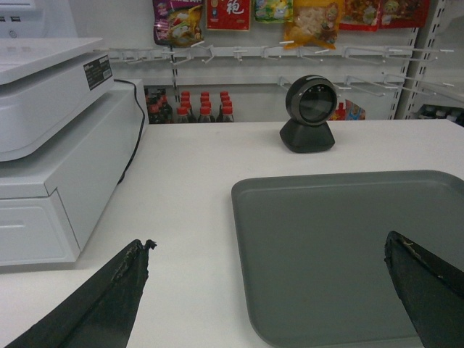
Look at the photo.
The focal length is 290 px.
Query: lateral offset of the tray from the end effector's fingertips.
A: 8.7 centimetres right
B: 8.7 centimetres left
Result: A
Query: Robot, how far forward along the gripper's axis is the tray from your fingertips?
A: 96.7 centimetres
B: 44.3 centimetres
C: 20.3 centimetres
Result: C
